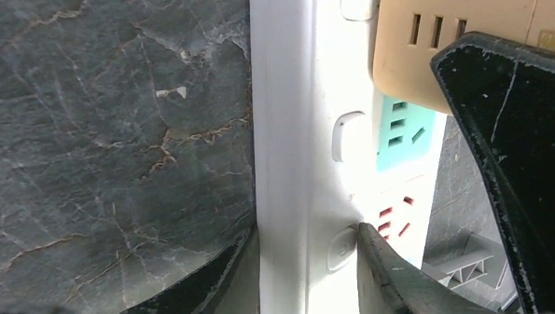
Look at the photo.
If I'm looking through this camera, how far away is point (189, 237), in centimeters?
13.5 cm or so.

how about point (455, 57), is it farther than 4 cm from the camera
yes

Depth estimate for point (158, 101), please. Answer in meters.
Maybe 0.115 m.

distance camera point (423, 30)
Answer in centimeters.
Somewhere near 10.3 cm.

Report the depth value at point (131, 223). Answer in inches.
Its depth is about 4.7 in.

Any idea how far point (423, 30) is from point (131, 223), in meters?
I get 0.097 m.

